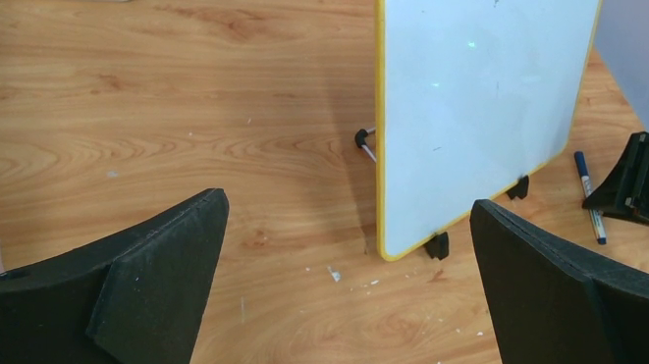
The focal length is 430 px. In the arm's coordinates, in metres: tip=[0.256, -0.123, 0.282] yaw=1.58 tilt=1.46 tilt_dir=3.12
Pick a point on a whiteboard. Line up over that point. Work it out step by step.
Whiteboard: pixel (487, 5)
Spot straight below the gripper: (248, 335)
Error right in the picture: about 0.138 m
Error up in the picture: about 0.240 m
Picture right, in the arm's axes = (cos(yaw), sin(yaw)) = (cos(1.58), sin(1.58)) = (-0.009, 1.000)
Picture up, in the arm's axes = (-sin(yaw), cos(yaw)) = (-1.000, -0.009)
Move = error right * picture right + error up * picture up = 0.138 * (-0.009, 1.000) + 0.240 * (-1.000, -0.009) = (-0.241, 0.136) m
New position = tip + move = (0.256, -0.123) + (-0.241, 0.136) = (0.015, 0.013) m
Length of the move = sqrt((-0.241)^2 + 0.136^2) = 0.277 m
Lined up before moving (within 0.02 m)? 0.277 >= 0.02, so no
